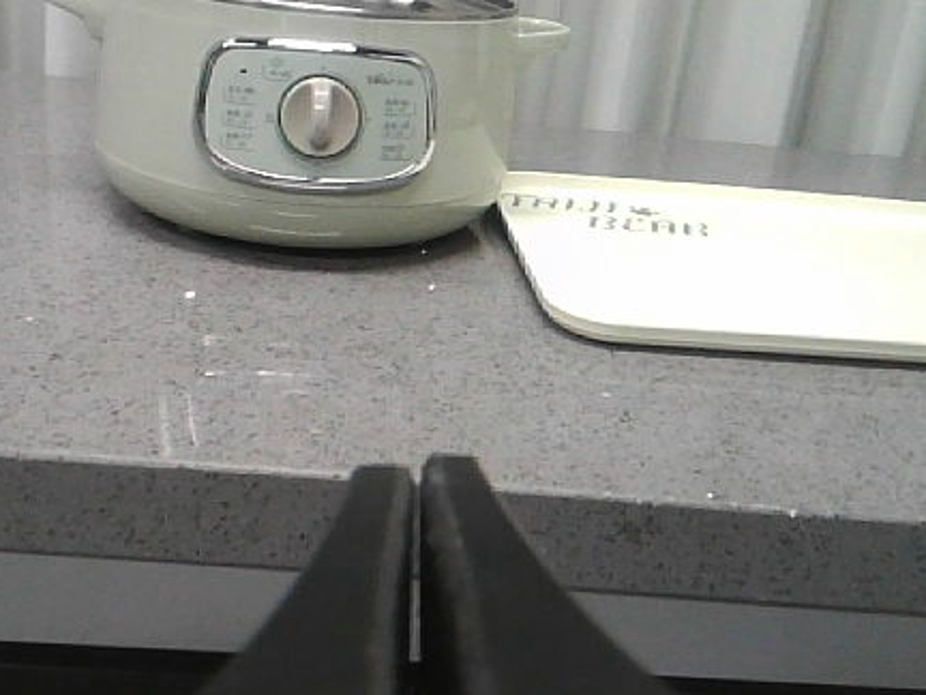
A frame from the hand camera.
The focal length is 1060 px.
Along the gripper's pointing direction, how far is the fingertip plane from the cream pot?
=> About 39.7 centimetres along the axis.
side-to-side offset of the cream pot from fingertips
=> Probably 4.8 centimetres left.
